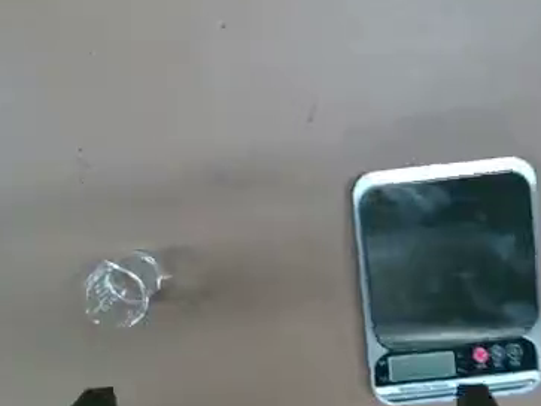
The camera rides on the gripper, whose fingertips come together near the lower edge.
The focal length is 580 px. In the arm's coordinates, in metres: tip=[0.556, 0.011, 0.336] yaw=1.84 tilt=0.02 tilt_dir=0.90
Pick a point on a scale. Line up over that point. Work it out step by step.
Scale: at (446, 232)
Spot straight below the gripper: (310, 200)
Gap right in the image ≈ 0.109 m
Gap up in the image ≈ -0.025 m
Image right, in the arm's axes = (cos(yaw), sin(yaw)) = (cos(1.84), sin(1.84)) = (-0.266, 0.964)
Image up, in the arm's axes = (-sin(yaw), cos(yaw)) = (-0.964, -0.266)
Move = gap right × image right + gap up × image up = 0.109 × (-0.266, 0.964) + (-0.025) × (-0.964, -0.266) = (-0.005, 0.112) m
Goal = tip + move = (0.556, 0.011) + (-0.005, 0.112) = (0.551, 0.123) m
Length of the move = √((-0.005)² + 0.112²) = 0.112 m
Lined up to begin with (within 0.02 m)? 0.112 ≥ 0.02, so no
